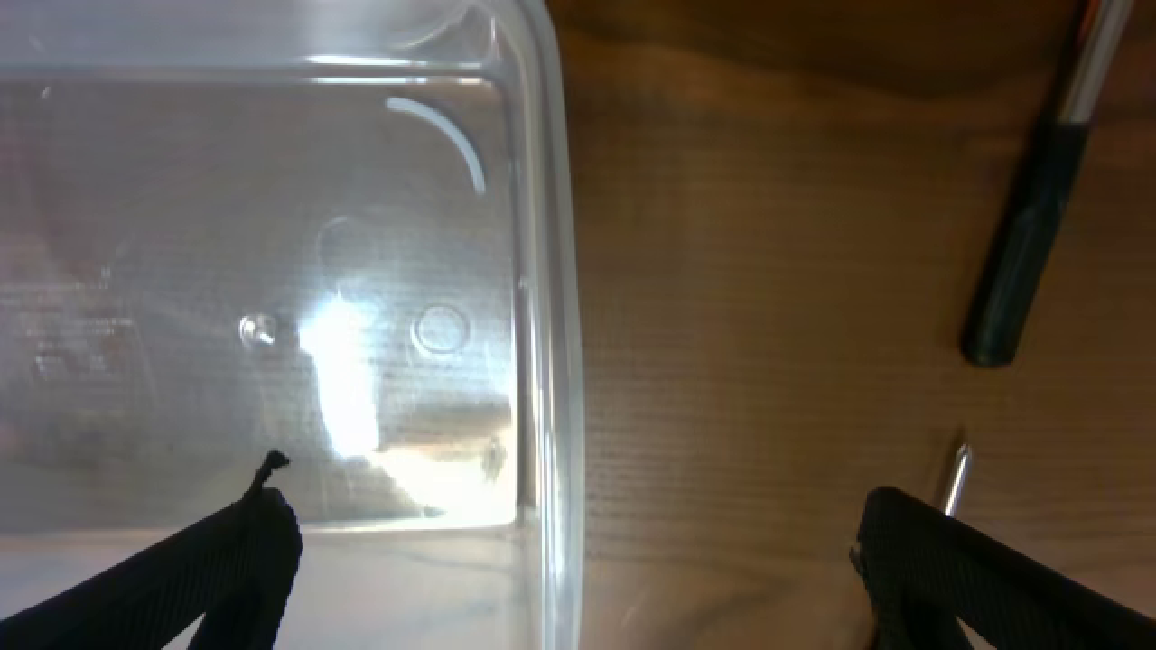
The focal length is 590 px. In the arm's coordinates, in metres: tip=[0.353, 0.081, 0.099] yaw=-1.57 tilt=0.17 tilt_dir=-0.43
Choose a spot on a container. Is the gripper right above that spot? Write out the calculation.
Container: at (286, 232)
Spot straight below the gripper: (550, 335)
Offset right in the picture ~ -0.085 m
Offset up in the picture ~ 0.036 m
Picture right, in the arm's axes = (cos(yaw), sin(yaw)) = (cos(-1.57), sin(-1.57)) = (0.001, -1.000)
Picture up, in the arm's axes = (-sin(yaw), cos(yaw)) = (1.000, 0.001)
Move = offset right * picture right + offset up * picture up = -0.085 * (0.001, -1.000) + 0.036 * (1.000, 0.001) = (0.036, 0.085) m
New position = tip + move = (0.353, 0.081) + (0.036, 0.085) = (0.389, 0.166) m
Length of the move = sqrt(0.036**2 + 0.085**2) = 0.092 m
Lined up (within 0.02 m)? 0.092 >= 0.02, so no
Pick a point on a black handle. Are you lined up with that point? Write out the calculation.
Black handle: at (1044, 179)
Spot straight below the gripper: (550, 335)
Offset right in the picture ~ 0.158 m
Offset up in the picture ~ 0.055 m
Picture right, in the arm's axes = (cos(yaw), sin(yaw)) = (cos(-1.57), sin(-1.57)) = (0.001, -1.000)
Picture up, in the arm's axes = (-sin(yaw), cos(yaw)) = (1.000, 0.001)
Move = offset right * picture right + offset up * picture up = 0.158 * (0.001, -1.000) + 0.055 * (1.000, 0.001) = (0.055, -0.158) m
New position = tip + move = (0.353, 0.081) + (0.055, -0.158) = (0.408, -0.077) m
Length of the move = sqrt(0.055**2 + (-0.158)**2) = 0.167 m
Lined up (within 0.02 m)? 0.167 >= 0.02, so no
